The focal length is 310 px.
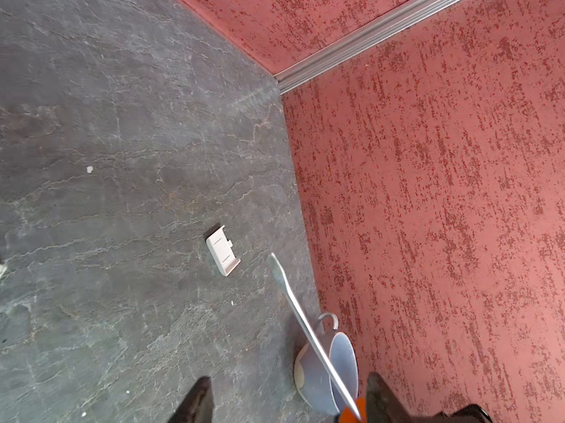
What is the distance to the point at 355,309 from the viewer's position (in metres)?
0.684

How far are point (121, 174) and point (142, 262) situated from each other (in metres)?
0.090

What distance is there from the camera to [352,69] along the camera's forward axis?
710 mm

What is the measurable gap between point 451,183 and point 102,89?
1.932 ft

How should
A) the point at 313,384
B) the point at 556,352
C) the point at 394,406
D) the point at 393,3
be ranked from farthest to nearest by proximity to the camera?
the point at 393,3 > the point at 556,352 > the point at 313,384 > the point at 394,406

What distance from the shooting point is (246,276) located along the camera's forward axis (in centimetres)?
47.1

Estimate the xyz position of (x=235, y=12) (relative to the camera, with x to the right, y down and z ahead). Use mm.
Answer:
(-84, -335, 567)

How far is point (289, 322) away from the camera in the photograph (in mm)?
544

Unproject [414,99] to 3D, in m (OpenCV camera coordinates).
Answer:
(0.273, -0.217, 0.640)

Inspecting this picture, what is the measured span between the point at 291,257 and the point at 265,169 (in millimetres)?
166

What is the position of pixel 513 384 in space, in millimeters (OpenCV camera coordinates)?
(409, 287, 536)

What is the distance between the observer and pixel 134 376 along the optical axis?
0.297 meters

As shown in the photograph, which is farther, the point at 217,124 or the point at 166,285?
the point at 217,124

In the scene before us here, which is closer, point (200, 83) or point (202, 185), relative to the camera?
point (202, 185)

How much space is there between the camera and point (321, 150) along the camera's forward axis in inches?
29.19

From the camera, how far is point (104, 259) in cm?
30.0

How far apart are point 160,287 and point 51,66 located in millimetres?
228

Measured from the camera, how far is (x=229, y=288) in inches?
17.15

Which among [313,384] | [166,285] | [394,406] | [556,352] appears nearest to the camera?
[394,406]

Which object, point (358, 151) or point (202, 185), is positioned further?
point (358, 151)

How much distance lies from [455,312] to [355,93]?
47.7 centimetres

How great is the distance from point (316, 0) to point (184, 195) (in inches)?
16.98

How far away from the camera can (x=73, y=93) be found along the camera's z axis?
313mm
